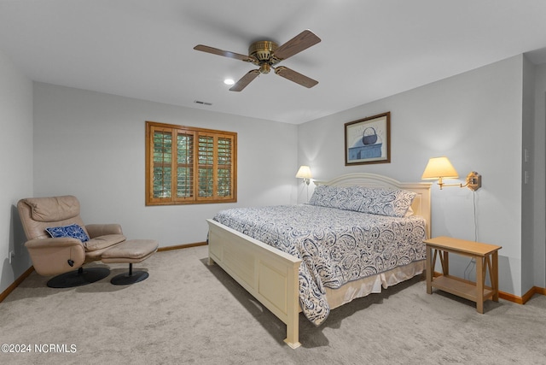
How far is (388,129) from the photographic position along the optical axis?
3.89 meters

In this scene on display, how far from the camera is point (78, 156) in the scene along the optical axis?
371 cm

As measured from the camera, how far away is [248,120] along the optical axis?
17.2 ft

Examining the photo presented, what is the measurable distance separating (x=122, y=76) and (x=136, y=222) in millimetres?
2224

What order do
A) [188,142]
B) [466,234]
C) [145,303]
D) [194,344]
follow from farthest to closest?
[188,142]
[466,234]
[145,303]
[194,344]

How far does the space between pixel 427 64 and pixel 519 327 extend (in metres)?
2.68

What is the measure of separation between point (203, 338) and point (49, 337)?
1.21 m

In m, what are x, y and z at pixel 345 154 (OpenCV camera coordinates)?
(1.33, -0.52, 4.66)

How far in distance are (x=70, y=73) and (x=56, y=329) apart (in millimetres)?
2875

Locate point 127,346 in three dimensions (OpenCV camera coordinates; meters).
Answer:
(-1.08, 1.22, 1.88)

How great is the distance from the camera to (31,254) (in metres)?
2.61

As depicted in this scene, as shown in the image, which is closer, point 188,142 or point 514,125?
point 514,125

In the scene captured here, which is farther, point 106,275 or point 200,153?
point 200,153

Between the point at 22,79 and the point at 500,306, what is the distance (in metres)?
5.96

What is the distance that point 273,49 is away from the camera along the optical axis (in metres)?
2.36

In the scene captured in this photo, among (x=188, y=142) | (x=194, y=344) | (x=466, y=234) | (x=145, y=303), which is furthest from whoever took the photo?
(x=188, y=142)

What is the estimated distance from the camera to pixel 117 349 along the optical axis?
6.06 feet

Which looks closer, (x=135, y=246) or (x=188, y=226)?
(x=135, y=246)

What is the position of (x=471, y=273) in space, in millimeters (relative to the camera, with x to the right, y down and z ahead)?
(2337, 1065, 2971)

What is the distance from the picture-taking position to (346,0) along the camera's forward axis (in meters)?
1.83

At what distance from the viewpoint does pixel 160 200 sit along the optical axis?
434 centimetres

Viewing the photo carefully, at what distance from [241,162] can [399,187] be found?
9.65 feet

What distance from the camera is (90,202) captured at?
3.79 metres
